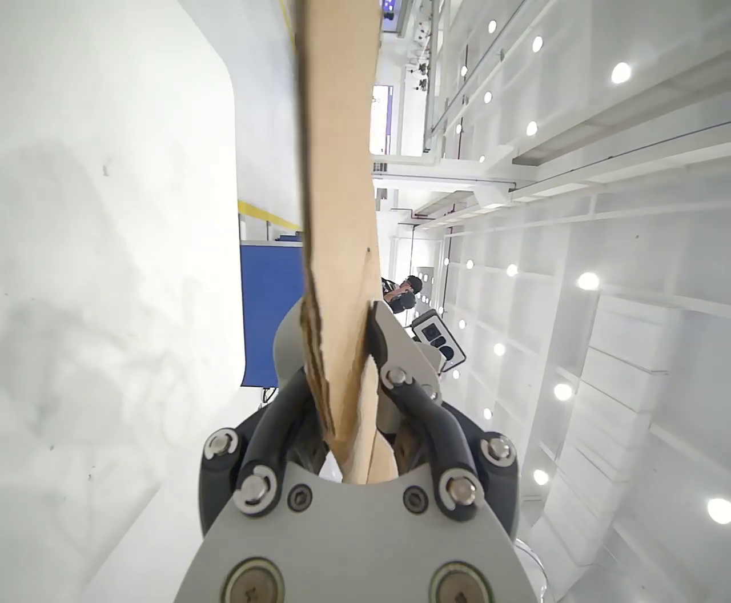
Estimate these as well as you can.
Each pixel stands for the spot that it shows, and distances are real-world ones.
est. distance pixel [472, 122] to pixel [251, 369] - 7983 mm
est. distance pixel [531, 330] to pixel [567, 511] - 3292 mm
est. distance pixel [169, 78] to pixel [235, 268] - 291 mm
